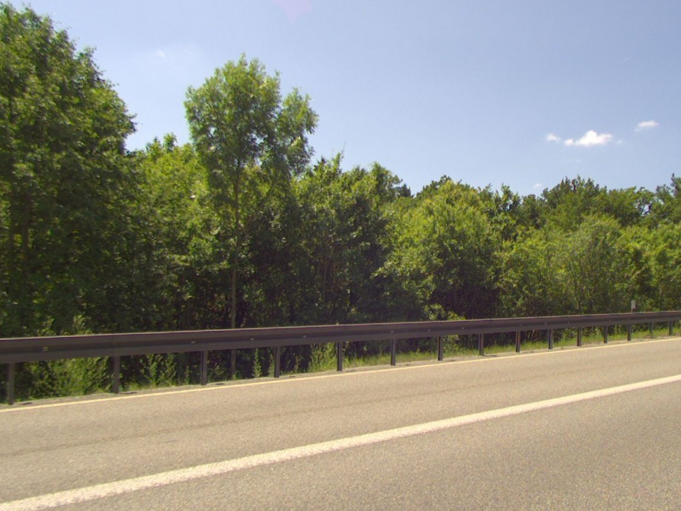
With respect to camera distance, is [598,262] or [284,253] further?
[598,262]

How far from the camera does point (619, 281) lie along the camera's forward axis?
29.0 metres

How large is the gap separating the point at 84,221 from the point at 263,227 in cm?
678

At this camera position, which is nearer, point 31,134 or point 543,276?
point 31,134

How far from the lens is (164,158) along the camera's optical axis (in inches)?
1104

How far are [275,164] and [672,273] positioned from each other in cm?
2807

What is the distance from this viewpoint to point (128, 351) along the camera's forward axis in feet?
29.2

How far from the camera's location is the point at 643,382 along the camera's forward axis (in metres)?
9.11

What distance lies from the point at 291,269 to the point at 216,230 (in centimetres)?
282

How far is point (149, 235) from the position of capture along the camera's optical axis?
1760 centimetres

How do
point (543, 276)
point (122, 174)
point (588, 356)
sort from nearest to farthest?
point (588, 356), point (122, 174), point (543, 276)

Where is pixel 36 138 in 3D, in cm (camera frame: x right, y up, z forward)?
(-684, 252, 1467)

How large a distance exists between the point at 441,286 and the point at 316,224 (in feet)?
16.0

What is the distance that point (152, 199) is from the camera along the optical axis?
1828cm

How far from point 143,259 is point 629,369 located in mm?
11761

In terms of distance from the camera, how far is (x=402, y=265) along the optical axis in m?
18.4

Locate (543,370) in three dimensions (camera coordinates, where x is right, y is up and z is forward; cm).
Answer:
(361, -196, 1055)

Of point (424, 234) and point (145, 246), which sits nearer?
point (145, 246)

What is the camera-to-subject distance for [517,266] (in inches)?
883

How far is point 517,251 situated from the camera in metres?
22.5

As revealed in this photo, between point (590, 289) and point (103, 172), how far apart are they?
21.9 meters

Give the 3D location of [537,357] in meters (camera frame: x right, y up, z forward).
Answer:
(4.09, -2.04, 12.32)

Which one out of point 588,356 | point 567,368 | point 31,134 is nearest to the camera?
point 567,368
